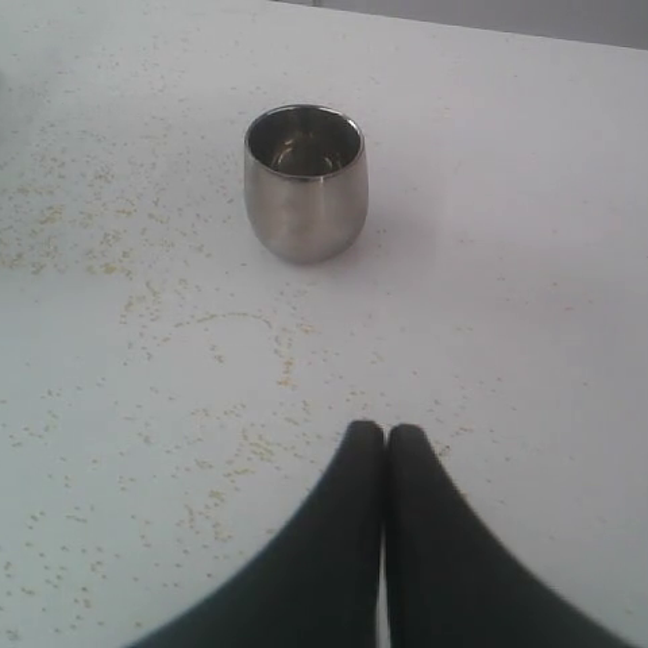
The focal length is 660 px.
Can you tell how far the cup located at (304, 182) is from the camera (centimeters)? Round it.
Maybe 36cm.
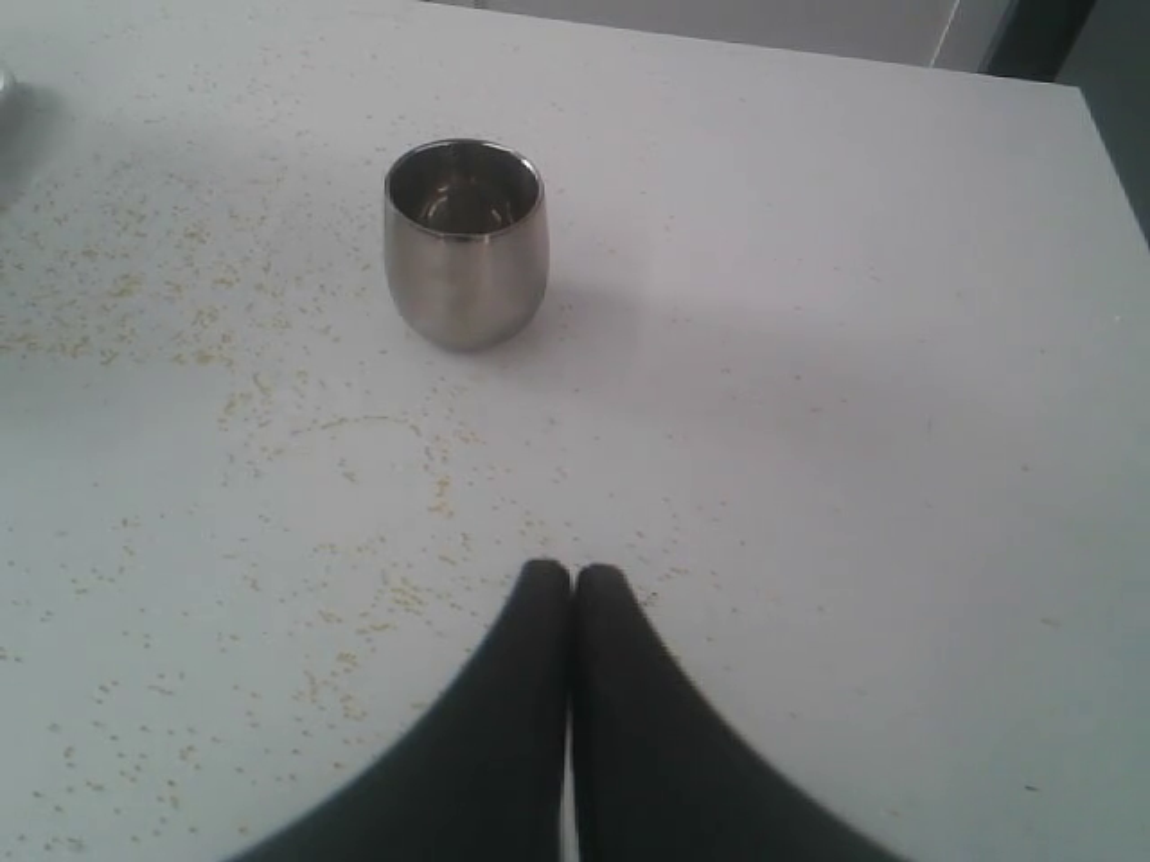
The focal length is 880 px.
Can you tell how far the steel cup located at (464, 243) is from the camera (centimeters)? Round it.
Maybe 36cm.
